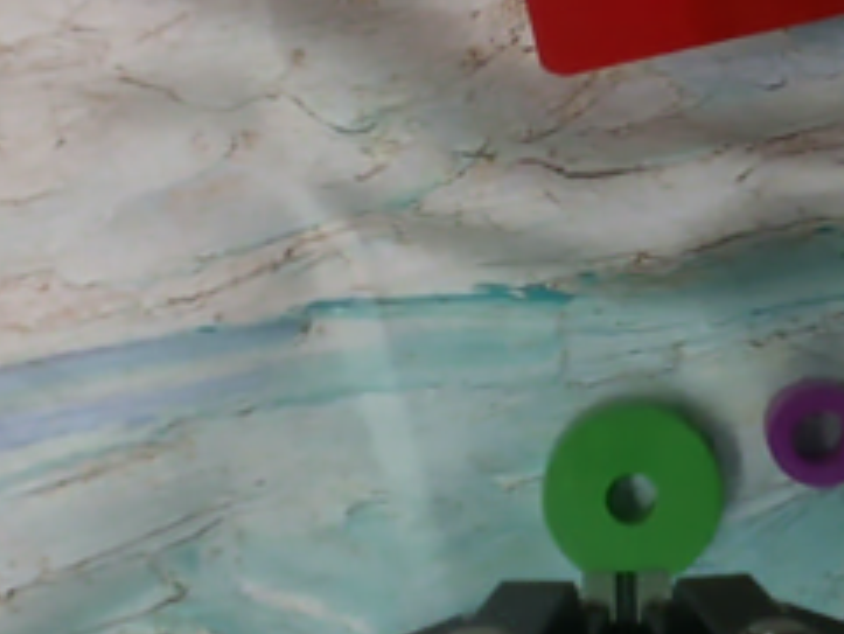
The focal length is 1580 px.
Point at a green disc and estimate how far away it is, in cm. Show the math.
Pixel: (625, 443)
Endpoints: (544, 488), (723, 488)
Apparent size = 723 − 544 = 179 px
Actual size ≈ 3.3 cm
Distance from the camera = focal length × actual size ÷ apparent size = 1580 × 3.3 ÷ 179 = 29.1 cm
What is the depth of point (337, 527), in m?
0.30
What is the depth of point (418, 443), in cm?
29.6
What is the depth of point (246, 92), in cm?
28.8
